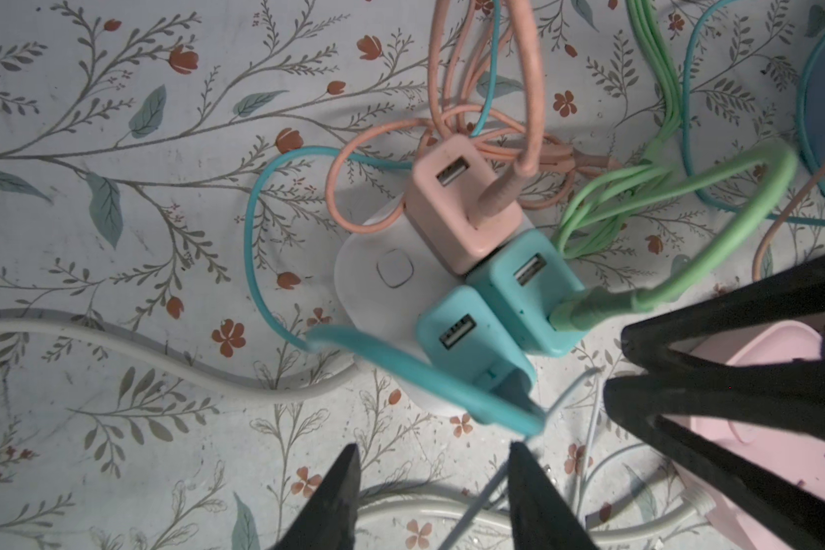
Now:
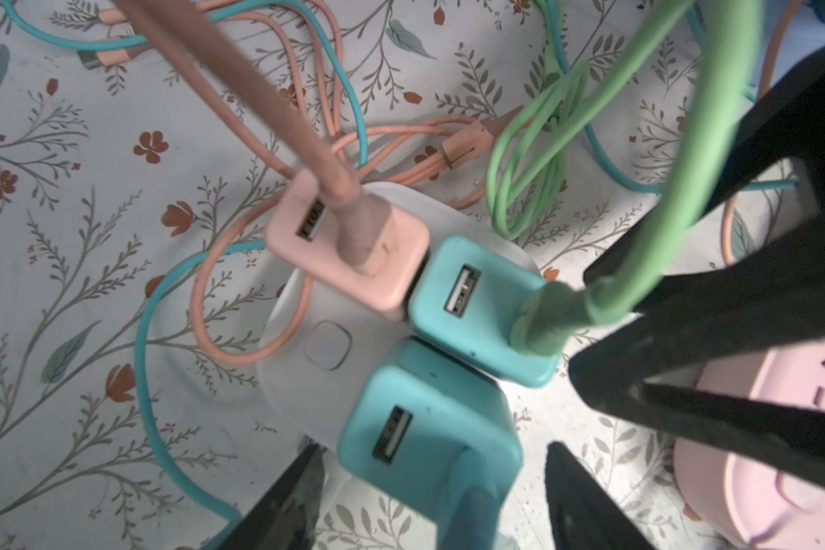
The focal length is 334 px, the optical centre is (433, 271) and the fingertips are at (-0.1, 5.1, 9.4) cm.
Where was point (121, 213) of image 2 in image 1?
[329, 23]
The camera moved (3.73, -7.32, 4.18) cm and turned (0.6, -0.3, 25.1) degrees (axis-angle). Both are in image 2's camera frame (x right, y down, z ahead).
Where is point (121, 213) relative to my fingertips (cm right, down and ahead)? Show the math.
Same point in image 1: (329, 23)
Lens distortion: small, but non-square pixels can throw off triangulation
Depth ≈ 16.4 cm
Right of the camera ≈ -15.4 cm
Down from the camera ≈ -2.7 cm
Offset = (right, down, depth) - fingertips = (-15.4, -2.7, 16.4) - (-0.1, 5.1, 9.4) = (-15.3, -7.8, 7.0) cm
Between the fingers? no
